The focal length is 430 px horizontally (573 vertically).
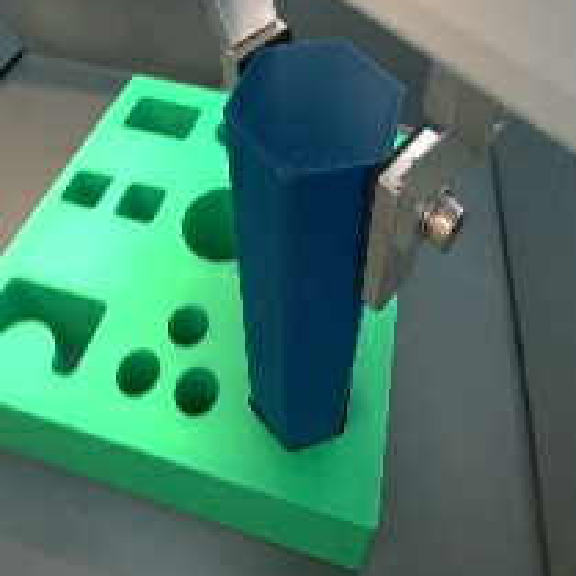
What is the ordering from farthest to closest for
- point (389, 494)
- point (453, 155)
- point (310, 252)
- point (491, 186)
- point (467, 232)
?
1. point (491, 186)
2. point (467, 232)
3. point (389, 494)
4. point (310, 252)
5. point (453, 155)

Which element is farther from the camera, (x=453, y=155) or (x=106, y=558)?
(x=106, y=558)

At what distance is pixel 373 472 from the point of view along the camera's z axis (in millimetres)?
192

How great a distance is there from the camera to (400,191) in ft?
0.359

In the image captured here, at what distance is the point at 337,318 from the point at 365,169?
47 mm

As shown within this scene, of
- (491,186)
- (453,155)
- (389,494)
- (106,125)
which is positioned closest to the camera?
(453,155)

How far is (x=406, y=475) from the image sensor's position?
24.3 cm

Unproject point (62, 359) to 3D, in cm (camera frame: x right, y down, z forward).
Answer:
(-12.2, 2.9, 23.3)

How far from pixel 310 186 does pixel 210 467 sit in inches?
4.72

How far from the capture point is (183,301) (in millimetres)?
240

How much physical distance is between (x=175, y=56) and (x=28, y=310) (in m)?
0.266

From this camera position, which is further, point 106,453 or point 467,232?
point 467,232

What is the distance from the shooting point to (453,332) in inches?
11.59

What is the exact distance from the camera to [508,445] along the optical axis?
252 millimetres

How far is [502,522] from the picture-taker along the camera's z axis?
229 millimetres

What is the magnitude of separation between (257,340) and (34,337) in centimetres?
13.4

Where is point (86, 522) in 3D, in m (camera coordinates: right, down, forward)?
(-0.107, 0.093, 0.228)

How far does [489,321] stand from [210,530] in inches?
8.37

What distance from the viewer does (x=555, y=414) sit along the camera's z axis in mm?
241

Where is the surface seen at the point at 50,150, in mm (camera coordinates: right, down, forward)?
(-211, -92, 389)

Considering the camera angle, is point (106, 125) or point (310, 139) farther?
point (106, 125)

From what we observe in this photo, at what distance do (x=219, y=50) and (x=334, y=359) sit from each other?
0.344 m

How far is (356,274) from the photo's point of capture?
0.449ft
